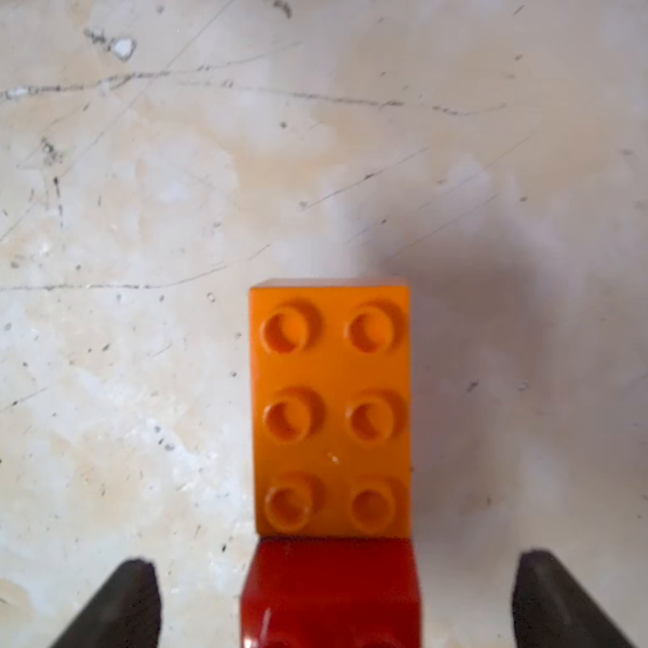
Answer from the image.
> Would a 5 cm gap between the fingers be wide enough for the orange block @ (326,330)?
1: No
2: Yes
2
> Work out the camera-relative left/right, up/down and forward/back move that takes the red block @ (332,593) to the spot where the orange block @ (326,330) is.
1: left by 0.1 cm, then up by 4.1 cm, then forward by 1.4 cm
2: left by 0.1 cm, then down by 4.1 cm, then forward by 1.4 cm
1
